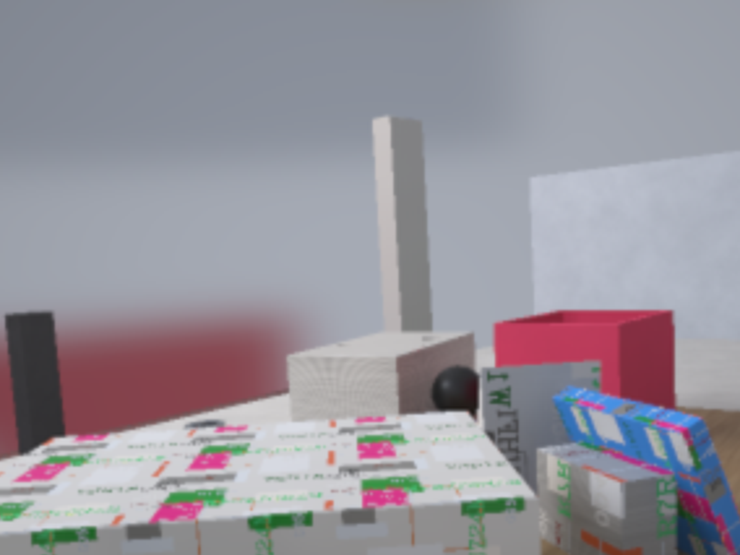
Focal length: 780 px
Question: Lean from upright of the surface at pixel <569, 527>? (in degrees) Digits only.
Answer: 0

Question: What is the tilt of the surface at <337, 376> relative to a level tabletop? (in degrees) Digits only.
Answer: 90

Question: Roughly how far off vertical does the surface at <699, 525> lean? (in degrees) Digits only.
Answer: 23

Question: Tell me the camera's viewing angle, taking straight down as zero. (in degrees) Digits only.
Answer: 89

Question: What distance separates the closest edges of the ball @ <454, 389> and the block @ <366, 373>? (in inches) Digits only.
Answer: 0.4

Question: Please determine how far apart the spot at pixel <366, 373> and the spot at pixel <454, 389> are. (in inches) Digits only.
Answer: 3.6

